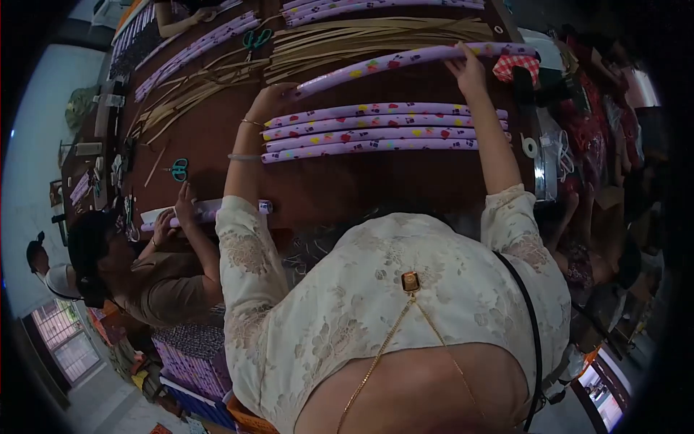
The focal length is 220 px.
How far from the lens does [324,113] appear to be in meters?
0.530

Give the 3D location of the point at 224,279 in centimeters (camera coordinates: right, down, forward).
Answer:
(-16.4, 8.3, 27.5)

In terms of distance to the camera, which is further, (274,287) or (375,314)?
(274,287)

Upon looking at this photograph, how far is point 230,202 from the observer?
33.8cm

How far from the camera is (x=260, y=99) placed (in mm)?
371

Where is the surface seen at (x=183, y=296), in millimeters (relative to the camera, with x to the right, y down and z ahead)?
(-438, 211, 477)

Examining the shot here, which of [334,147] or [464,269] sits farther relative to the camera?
[334,147]

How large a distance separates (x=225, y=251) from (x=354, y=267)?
0.657 ft

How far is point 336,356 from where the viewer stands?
16.6 cm

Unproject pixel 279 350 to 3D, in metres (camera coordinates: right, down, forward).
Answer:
(-0.059, 0.125, 0.182)

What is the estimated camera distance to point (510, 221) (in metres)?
0.257

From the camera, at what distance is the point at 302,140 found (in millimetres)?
551

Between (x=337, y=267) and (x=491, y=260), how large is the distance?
0.563 ft

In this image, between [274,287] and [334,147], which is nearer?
[274,287]

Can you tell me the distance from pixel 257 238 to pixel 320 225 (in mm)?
288

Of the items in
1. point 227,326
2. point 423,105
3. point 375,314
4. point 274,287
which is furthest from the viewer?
point 423,105

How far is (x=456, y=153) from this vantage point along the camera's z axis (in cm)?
59.0

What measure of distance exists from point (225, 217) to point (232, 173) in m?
0.088

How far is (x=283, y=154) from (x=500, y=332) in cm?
58.2

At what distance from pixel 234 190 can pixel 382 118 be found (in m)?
0.393

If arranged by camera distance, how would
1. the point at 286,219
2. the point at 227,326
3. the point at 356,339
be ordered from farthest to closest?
the point at 286,219 → the point at 227,326 → the point at 356,339

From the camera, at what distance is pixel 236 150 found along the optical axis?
37.0 centimetres

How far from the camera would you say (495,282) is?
0.173m
